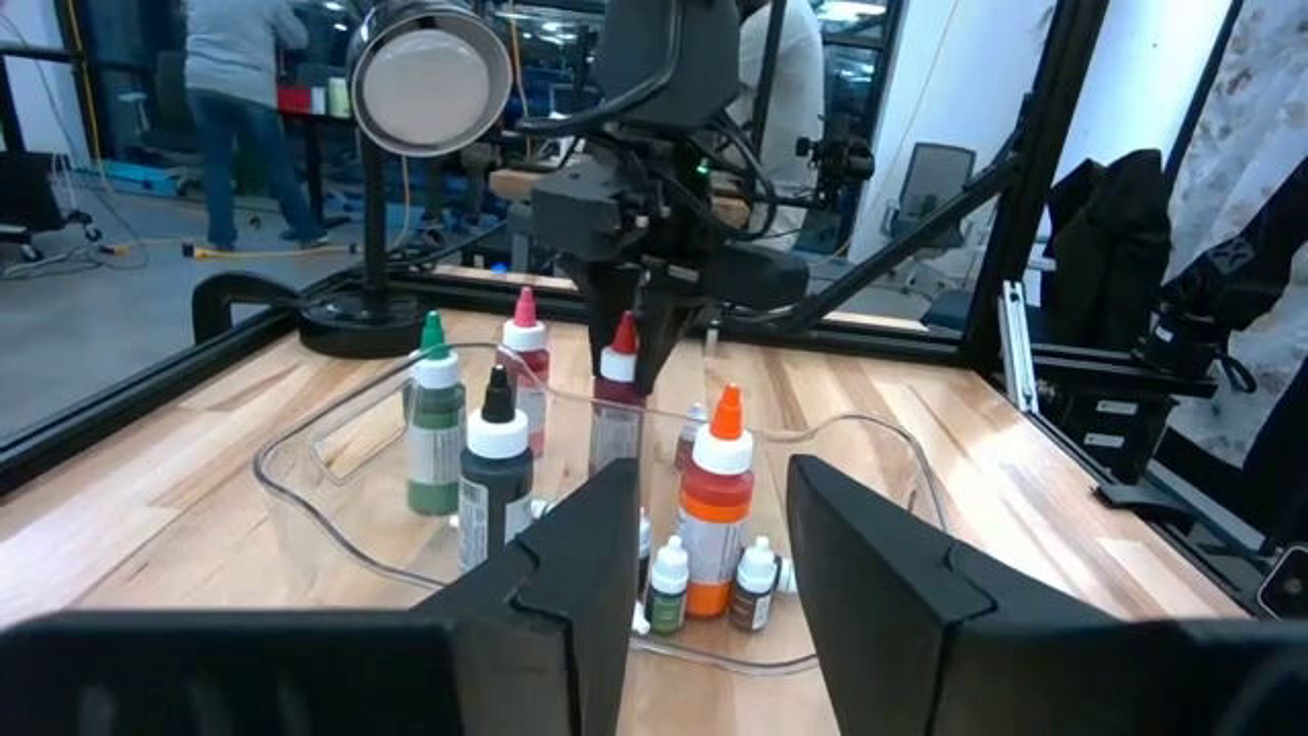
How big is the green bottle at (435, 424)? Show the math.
Real size ≈ 12.0 cm
Edge pixels: (435, 311), (435, 514)
Size in pixels = 514 − 311 = 203 px
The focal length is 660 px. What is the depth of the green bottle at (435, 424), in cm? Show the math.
Distance from the camera = focal length × real size ÷ size in pixels = 660 × 12.0 ÷ 203 = 39.0 cm
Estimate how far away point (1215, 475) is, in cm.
262.4
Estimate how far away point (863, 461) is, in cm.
53.1
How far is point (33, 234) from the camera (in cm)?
319.6
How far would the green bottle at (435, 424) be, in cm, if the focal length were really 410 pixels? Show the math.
Distance from the camera = focal length × real size ÷ size in pixels = 410 × 12.0 ÷ 203 = 24.2 cm
